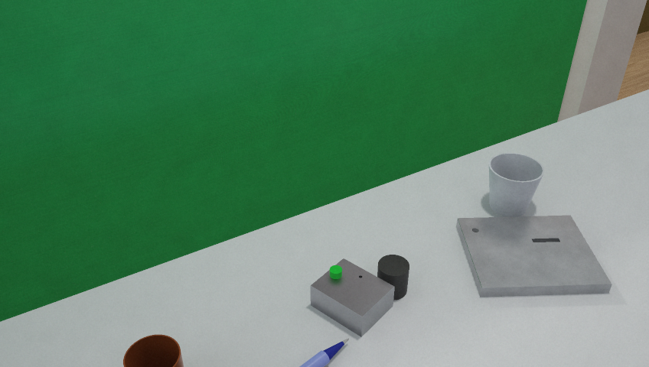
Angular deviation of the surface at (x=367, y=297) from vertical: 90°
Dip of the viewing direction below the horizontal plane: 35°
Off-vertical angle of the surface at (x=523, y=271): 90°
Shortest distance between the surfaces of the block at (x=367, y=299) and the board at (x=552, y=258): 5 inches
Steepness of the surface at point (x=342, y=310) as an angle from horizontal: 89°
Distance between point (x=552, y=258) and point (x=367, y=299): 12 inches
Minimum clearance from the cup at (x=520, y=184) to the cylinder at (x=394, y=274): 9 inches
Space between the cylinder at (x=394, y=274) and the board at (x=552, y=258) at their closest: 4 inches
